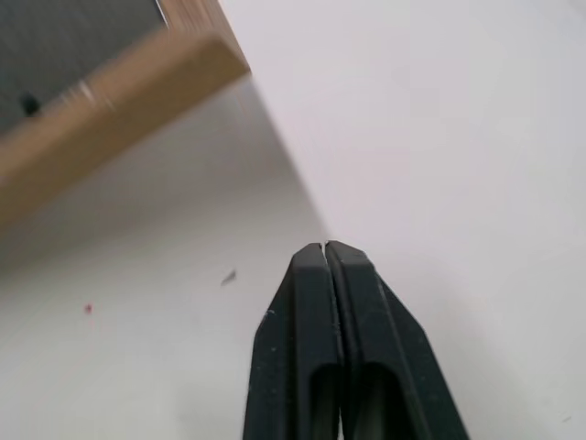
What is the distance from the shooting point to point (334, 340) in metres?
0.062

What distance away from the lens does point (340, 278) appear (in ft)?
0.238

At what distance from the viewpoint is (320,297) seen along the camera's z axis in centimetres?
6.9

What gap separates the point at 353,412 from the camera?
0.063m

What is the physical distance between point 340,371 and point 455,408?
0.019 metres

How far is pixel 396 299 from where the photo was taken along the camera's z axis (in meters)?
0.071

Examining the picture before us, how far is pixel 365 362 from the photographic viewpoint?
58 mm

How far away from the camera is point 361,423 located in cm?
6.4

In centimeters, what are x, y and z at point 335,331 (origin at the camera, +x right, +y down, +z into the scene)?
(0.8, 2.0, 6.4)

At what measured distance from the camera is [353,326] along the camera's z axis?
63mm

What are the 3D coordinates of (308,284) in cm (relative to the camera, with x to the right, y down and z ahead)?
(0.4, 1.3, 7.1)

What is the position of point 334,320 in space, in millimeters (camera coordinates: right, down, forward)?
(8, 18, 66)

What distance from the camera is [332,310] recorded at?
0.067 metres
